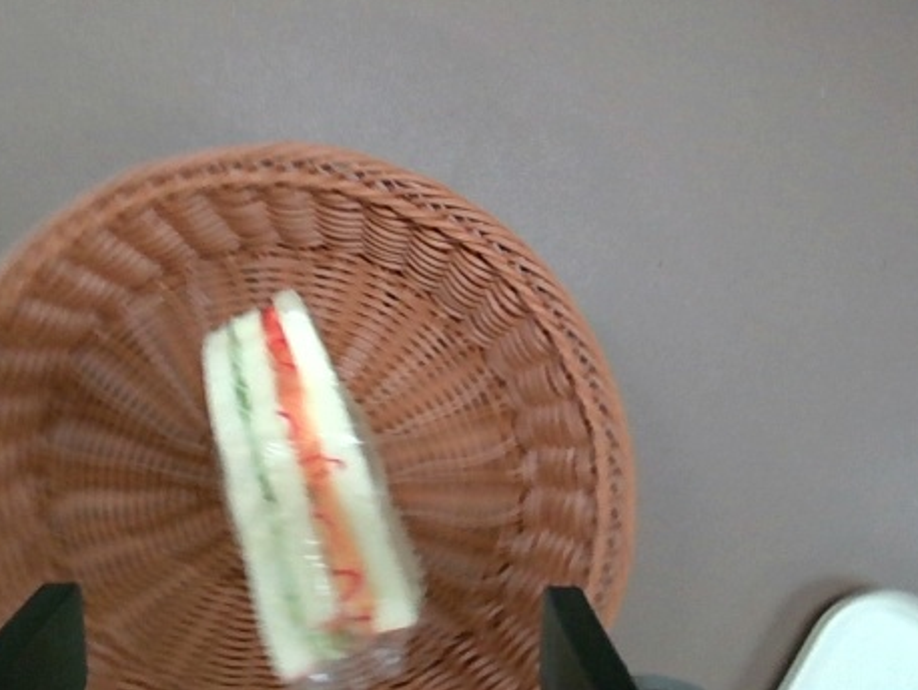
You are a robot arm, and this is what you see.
Question: If this photo were cropped to just its right half, would most of the basket located at 93,440 survive the crop?
Answer: no

Question: After a vertical flip of this frame, where would the sandwich appear: right or left?
Answer: left

